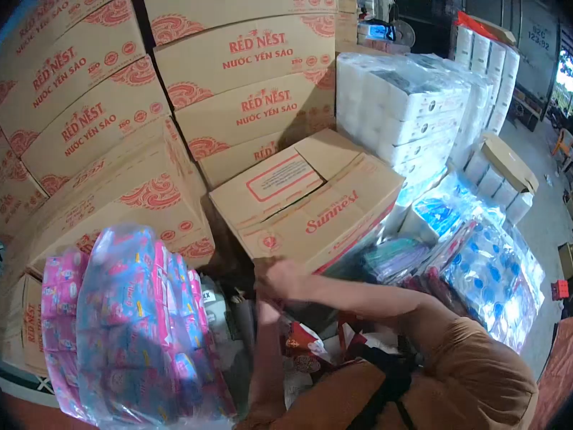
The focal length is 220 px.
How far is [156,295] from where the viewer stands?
0.322 m

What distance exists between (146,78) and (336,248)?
0.703 metres

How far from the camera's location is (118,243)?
32.8cm

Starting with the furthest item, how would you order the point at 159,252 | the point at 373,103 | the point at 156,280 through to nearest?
the point at 373,103
the point at 159,252
the point at 156,280

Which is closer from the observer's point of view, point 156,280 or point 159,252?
point 156,280

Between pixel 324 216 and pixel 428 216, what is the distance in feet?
1.594

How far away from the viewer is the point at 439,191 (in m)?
0.778

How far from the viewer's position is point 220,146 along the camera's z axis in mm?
744

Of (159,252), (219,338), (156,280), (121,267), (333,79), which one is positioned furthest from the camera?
(333,79)

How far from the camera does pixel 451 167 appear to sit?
0.883 m

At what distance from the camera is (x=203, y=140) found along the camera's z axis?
688mm

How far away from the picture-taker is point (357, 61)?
1.958ft

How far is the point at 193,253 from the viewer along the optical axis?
22.33 inches

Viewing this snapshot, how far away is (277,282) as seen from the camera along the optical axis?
378 mm

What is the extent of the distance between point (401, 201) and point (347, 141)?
0.341 meters

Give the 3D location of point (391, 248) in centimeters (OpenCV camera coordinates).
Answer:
(40.2, 12.8, 77.4)

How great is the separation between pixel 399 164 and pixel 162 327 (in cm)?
78.0

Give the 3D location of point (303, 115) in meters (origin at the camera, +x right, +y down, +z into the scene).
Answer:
(0.065, -0.374, 0.771)

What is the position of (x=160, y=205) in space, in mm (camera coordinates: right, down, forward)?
(-280, -20, 433)

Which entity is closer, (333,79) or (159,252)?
(159,252)

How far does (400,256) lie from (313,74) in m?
0.729

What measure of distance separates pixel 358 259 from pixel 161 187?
2.216ft

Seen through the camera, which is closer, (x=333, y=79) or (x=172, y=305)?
(x=172, y=305)
